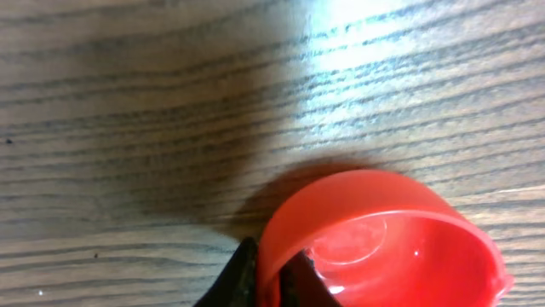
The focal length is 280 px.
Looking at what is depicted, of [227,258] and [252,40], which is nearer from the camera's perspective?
[252,40]

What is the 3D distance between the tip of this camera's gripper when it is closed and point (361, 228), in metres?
0.035

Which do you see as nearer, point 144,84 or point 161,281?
point 144,84

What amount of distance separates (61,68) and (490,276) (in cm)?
15.0

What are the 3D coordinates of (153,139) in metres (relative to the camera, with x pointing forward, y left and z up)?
(0.086, 0.037, 0.005)

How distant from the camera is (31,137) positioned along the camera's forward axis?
0.277 ft

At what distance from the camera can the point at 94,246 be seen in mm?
97

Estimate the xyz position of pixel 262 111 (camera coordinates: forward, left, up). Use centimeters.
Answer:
(8.5, 0.3, 1.3)

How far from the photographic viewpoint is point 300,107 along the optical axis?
8.6cm

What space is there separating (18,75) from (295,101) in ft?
0.265

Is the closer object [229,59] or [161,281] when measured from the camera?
[229,59]

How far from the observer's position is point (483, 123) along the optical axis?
0.091 metres

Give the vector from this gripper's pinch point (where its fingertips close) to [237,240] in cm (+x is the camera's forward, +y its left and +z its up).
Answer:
(0.4, 1.2, 0.3)

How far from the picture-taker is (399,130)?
90 mm

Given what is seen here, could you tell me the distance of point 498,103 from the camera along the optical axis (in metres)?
0.089

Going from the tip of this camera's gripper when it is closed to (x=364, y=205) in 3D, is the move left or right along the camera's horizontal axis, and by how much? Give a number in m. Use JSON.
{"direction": "right", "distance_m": 0.026}

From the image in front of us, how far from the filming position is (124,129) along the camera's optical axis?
0.278 ft

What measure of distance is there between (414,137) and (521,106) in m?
0.036

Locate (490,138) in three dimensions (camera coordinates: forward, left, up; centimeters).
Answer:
(9.3, -7.3, 0.5)

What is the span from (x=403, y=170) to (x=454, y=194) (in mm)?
23

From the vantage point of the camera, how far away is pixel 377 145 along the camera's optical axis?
91 millimetres

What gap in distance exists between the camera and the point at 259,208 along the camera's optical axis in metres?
0.096

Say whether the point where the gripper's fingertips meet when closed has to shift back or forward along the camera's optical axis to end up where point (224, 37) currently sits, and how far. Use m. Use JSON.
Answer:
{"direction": "back", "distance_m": 0.017}
